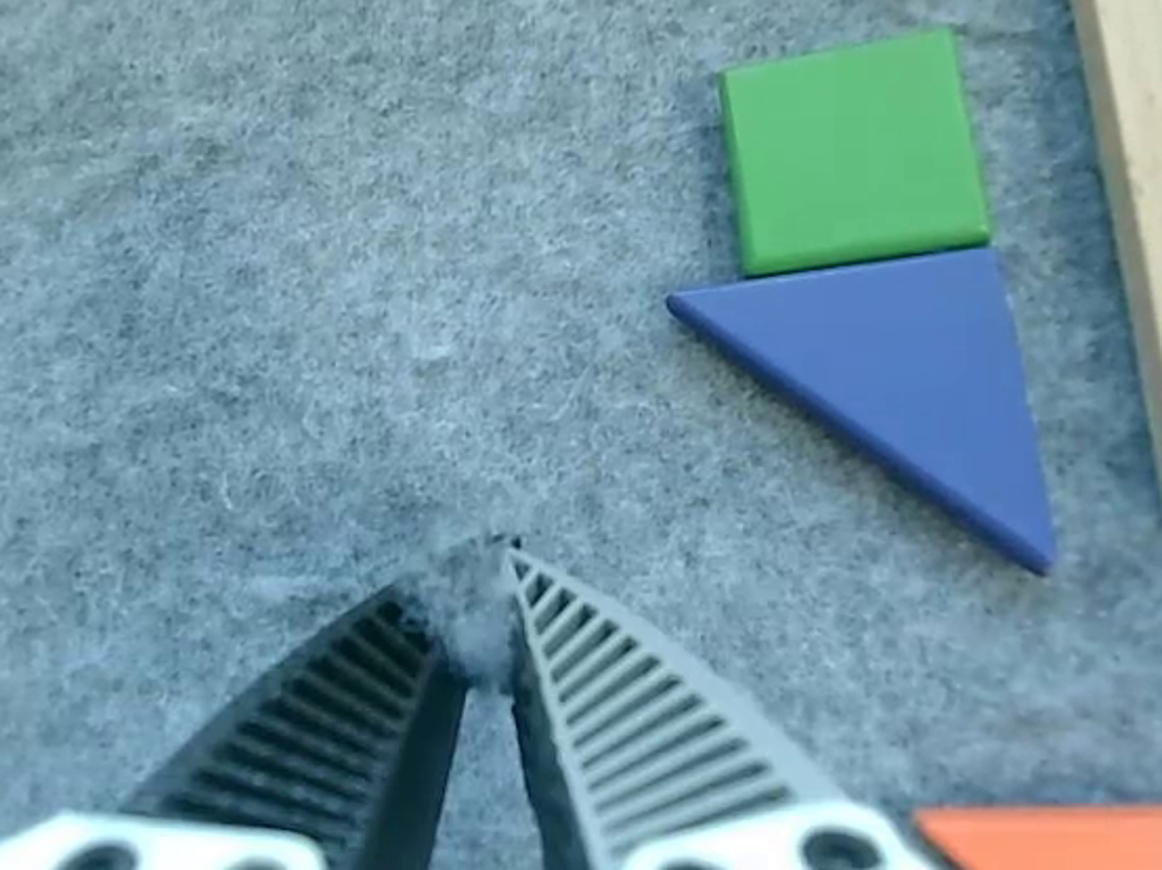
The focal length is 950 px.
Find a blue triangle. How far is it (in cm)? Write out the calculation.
Location: (898, 353)
Edges: (854, 440), (989, 250)
Apparent size = √((989 − 854)² + (440 − 250)²) = 233 px
Real size ≈ 3.2 cm
Distance = focal length × real size / apparent size = 950 × 3.2 / 233 = 13.0 cm
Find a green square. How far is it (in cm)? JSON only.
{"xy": [852, 145], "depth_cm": 14.0}
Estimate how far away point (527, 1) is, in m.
0.17
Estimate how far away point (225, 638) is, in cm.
16.0
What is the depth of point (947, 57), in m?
0.14
